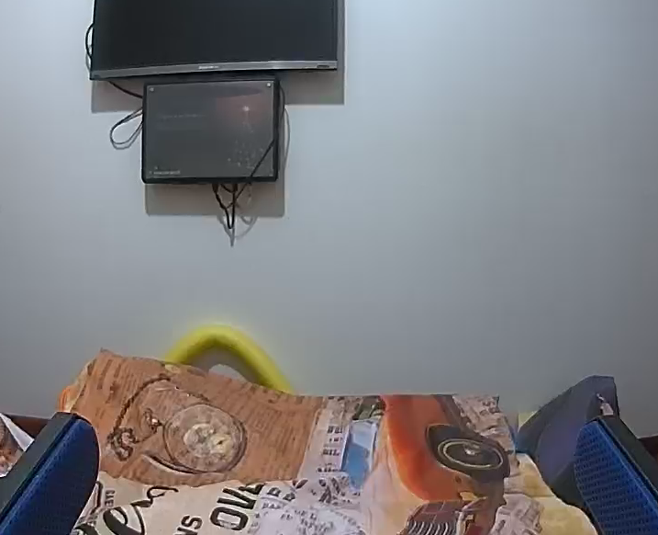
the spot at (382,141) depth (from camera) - 1.61 meters
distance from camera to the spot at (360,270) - 1.67 meters
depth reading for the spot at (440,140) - 1.62 meters
